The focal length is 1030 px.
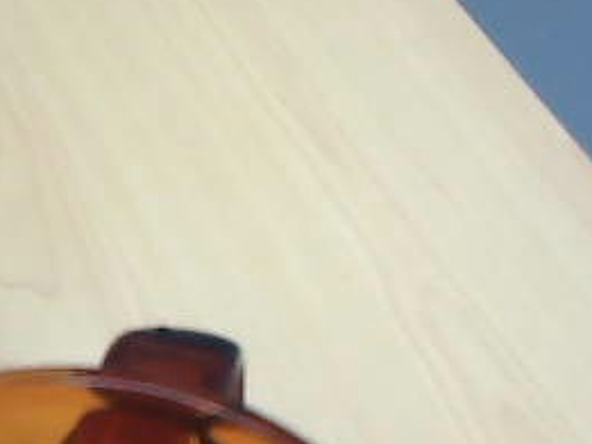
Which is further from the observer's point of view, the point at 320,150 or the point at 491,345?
the point at 320,150

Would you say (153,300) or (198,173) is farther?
(198,173)

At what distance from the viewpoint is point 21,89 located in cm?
46.9

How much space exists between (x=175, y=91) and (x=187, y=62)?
0.03 metres

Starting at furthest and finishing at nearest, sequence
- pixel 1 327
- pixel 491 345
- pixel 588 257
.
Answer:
1. pixel 588 257
2. pixel 491 345
3. pixel 1 327

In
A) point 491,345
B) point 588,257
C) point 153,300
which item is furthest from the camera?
point 588,257

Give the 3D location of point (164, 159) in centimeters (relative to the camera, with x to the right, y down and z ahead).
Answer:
(-6.2, -3.0, 48.3)

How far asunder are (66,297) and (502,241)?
254 mm

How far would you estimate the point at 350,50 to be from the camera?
2.018ft

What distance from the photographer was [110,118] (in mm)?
484

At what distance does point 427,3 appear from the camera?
69.2cm

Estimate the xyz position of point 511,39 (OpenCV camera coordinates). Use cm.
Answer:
(39.1, -33.4, 194.9)

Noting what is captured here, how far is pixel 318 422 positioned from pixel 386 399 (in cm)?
3.9

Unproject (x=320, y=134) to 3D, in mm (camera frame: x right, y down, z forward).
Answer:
(13, -46, 550)

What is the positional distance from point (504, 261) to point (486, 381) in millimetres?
86

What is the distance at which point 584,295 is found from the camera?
56.2cm

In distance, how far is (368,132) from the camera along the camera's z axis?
570 millimetres

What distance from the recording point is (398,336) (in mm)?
479

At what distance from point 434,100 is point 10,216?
0.951ft

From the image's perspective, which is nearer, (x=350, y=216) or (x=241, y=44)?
(x=350, y=216)

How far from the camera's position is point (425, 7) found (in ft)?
2.25

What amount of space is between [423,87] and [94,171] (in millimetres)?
241

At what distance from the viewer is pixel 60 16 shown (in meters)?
0.52
